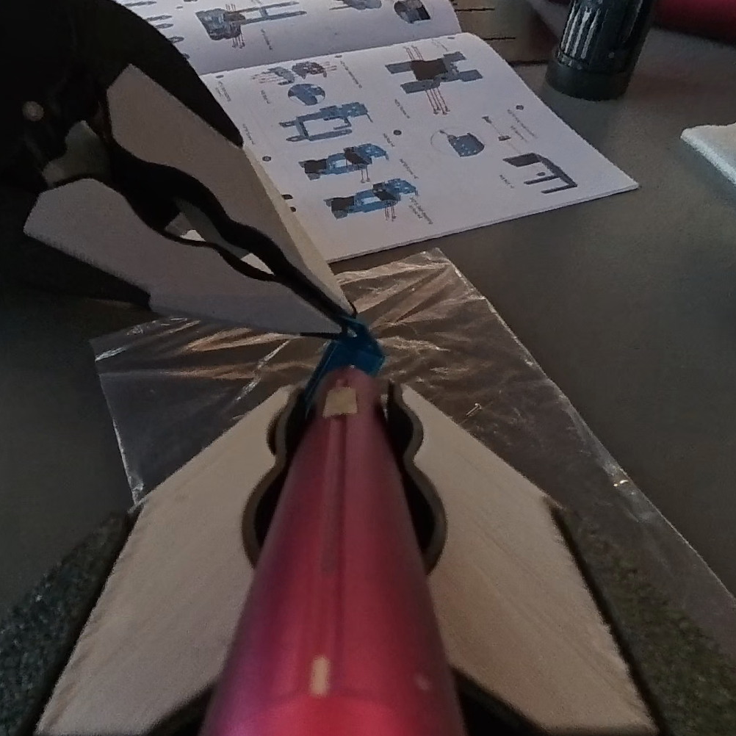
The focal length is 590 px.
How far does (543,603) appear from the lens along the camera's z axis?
0.246ft

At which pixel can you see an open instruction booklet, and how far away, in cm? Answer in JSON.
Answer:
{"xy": [372, 114], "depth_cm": 40.8}

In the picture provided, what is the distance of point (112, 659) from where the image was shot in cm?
6.5

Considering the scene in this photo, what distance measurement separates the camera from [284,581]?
0.206 feet

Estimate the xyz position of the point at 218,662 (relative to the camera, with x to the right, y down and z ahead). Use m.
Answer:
(-0.018, 0.035, 0.065)

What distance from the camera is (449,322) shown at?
11.06 inches

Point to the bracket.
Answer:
(363, 352)

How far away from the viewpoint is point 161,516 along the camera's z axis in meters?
0.09

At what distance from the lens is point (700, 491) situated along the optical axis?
22.4 cm

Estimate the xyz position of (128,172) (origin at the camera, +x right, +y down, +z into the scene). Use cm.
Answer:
(-7.9, -6.1, 20.3)

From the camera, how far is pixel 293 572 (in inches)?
2.53

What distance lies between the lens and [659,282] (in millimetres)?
309
